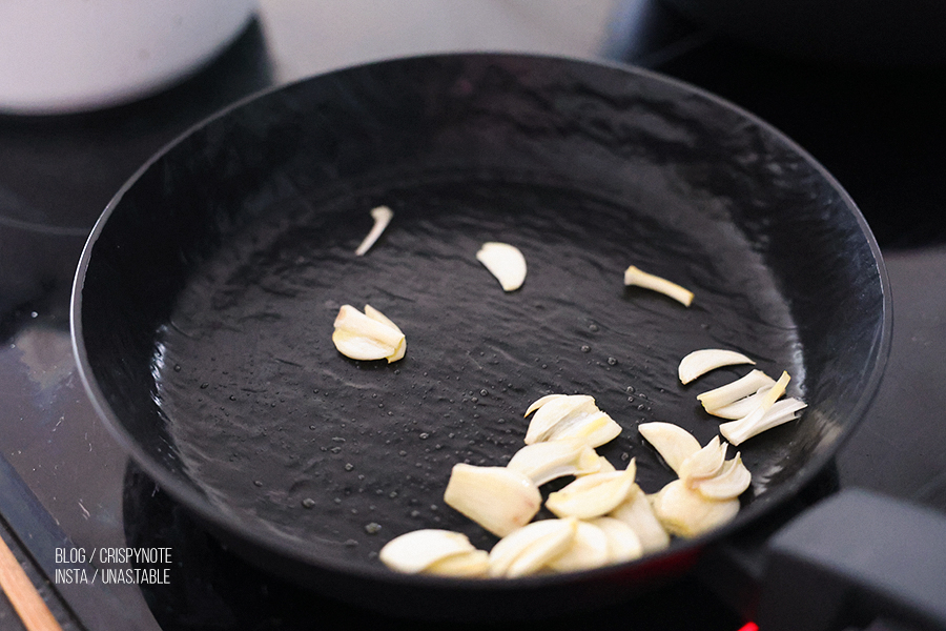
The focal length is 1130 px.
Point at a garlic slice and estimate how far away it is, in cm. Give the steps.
Pixel: (423, 549)
Edges: (378, 557), (469, 540)
Span in the image = √((469 - 378)² + (557 - 540)²) = 93 px
True span ≈ 2.7 cm
Depth = focal length × true span / span in the image = 1130 × 2.7 / 93 = 32.8 cm
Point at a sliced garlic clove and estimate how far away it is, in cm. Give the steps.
Pixel: (571, 422)
Edges: (531, 421), (620, 426)
Span in the image = √((620 - 531)² + (426 - 421)²) = 89 px
True span ≈ 3.0 cm
Depth = focal length × true span / span in the image = 1130 × 3.0 / 89 = 38.1 cm
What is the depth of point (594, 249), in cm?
44.7
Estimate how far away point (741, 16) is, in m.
0.481
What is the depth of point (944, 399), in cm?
39.6
